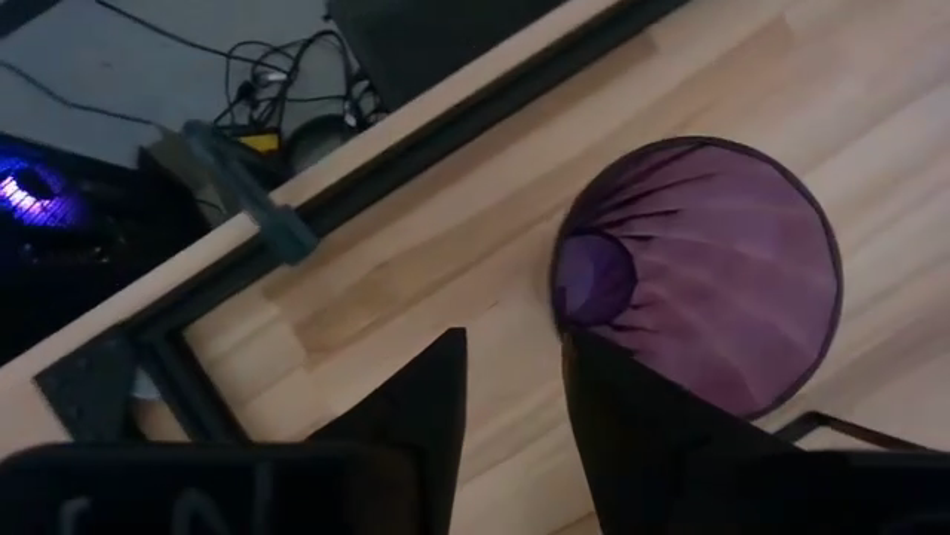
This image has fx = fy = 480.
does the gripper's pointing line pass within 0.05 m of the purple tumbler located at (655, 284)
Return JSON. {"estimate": false}
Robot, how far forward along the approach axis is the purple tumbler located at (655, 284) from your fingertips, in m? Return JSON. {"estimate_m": 0.158}
